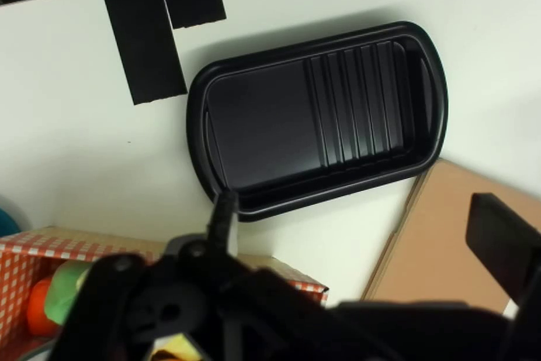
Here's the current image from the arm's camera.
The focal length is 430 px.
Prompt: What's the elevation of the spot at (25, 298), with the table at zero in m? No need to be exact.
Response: ~0.04 m

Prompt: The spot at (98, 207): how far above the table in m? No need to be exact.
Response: ~0.00 m

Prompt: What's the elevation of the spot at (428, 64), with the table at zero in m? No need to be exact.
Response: ~0.04 m

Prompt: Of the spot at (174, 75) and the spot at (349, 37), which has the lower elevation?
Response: the spot at (174, 75)

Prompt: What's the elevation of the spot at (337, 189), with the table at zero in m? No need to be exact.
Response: ~0.03 m

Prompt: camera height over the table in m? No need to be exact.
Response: ~0.41 m

